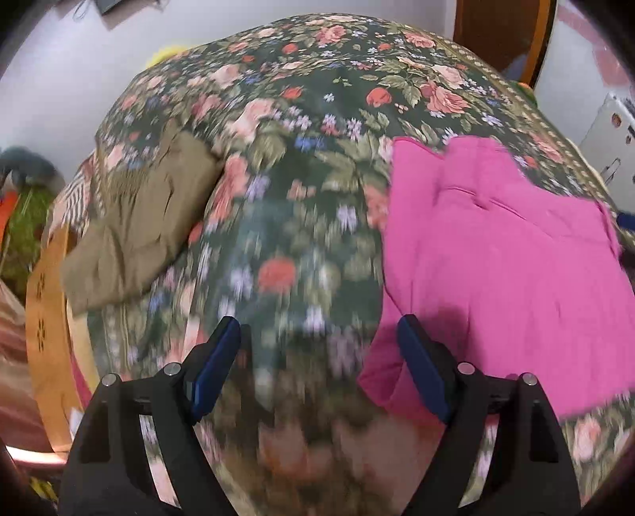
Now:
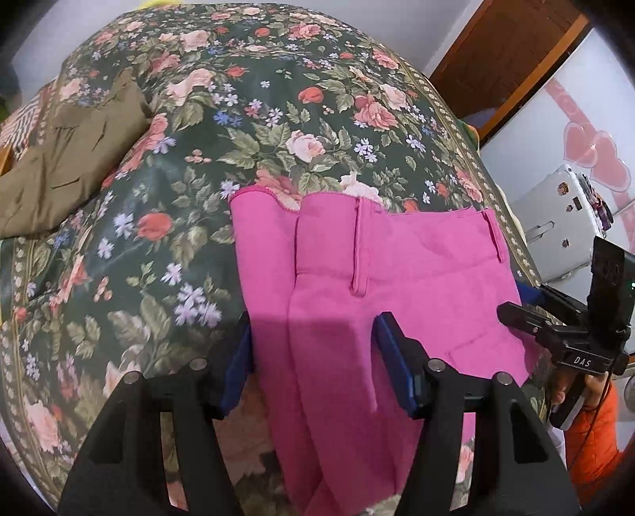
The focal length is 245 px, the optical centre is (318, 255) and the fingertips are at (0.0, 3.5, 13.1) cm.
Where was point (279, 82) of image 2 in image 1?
[341, 91]
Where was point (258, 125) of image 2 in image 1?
[343, 140]
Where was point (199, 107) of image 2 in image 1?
[277, 138]
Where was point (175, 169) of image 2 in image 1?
[278, 209]
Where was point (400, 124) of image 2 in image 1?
[469, 103]
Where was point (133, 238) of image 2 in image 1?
[256, 292]
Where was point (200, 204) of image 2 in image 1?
[321, 240]
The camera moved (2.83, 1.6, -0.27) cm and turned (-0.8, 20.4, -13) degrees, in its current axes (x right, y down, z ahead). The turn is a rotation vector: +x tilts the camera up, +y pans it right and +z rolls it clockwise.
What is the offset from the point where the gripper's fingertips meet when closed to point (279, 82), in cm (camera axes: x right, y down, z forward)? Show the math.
Same point in image 1: (341, 91)
Lens distortion: too large to triangulate
Depth by eye ≈ 20.8 cm
Right of the camera ≈ -4.1 cm
Down from the camera ≈ -18.3 cm
From the fingertips = (right, down, depth) - fingertips = (-4.1, -18.3, 20.8) - (0.0, 3.5, 13.1) = (-4.1, -21.8, 7.7) cm
If I closed now, would that point be between the fingertips? no
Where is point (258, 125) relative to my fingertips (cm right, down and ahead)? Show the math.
Same point in image 1: (343, 140)
Lens distortion: too large to triangulate
Depth by eye ≈ 19.1 cm
Right of the camera ≈ -5.3 cm
Down from the camera ≈ -11.6 cm
From the fingertips = (right, down, depth) - fingertips = (-5.3, -11.6, 19.1) - (0.0, 3.5, 13.1) = (-5.3, -15.1, 6.0) cm
If I closed now, would that point be between the fingertips? no
